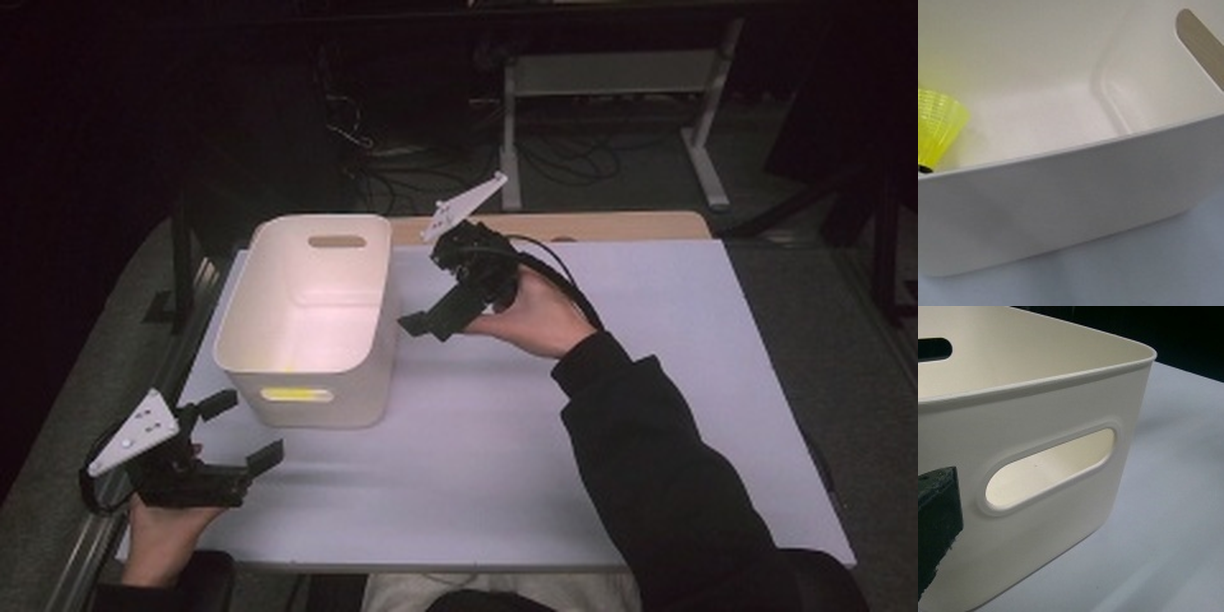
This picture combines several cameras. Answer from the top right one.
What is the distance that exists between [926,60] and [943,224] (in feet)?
0.574

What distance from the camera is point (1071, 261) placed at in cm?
28.9

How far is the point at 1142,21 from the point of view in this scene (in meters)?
0.350

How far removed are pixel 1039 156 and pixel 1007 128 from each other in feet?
0.653

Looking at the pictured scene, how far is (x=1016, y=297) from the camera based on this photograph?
266mm

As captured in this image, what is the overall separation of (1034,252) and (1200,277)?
0.423 ft

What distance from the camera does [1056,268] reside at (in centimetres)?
28.4

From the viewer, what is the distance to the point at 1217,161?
0.246 meters

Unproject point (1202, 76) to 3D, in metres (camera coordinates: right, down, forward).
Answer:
(0.095, -0.057, 0.304)

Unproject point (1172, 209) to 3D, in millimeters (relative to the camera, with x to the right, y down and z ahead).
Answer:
(74, 43, 299)

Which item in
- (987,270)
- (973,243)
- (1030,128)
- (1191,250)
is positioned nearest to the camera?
(973,243)

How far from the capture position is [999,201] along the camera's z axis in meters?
0.183

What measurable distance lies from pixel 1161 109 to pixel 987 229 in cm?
20.9

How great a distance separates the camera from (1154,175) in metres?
0.226

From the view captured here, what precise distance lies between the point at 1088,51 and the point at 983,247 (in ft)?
0.736

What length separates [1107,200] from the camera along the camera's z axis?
0.232 m

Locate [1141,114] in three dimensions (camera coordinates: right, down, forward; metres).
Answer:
(0.064, -0.036, 0.377)

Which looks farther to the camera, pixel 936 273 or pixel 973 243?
pixel 936 273

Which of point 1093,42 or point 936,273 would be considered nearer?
point 936,273

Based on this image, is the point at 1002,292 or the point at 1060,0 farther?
the point at 1060,0

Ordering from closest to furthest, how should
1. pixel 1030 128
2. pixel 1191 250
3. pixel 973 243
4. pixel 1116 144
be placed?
pixel 1116 144 < pixel 973 243 < pixel 1191 250 < pixel 1030 128

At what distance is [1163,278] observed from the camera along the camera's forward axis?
294 mm
